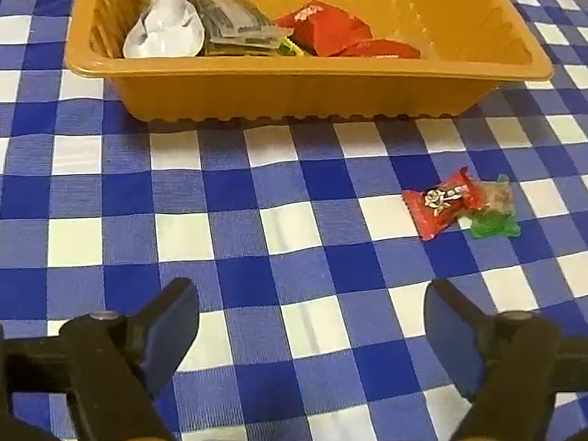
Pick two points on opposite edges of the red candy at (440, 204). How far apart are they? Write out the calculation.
Actual span: about 4.1 cm
Edge pixels: (412, 217), (478, 189)
Apparent span = sqrt((478 - 412)^2 + (217 - 189)^2) = 72 px
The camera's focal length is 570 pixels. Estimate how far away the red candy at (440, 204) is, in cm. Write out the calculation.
Depth = focal length * actual span / apparent span = 570 * 4.1 / 72 = 32.5 cm
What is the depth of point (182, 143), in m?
0.316
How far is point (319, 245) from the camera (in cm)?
28.9
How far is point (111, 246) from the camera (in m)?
0.264
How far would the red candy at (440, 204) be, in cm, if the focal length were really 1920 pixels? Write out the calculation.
Depth = focal length * actual span / apparent span = 1920 * 4.1 / 72 = 109.3 cm
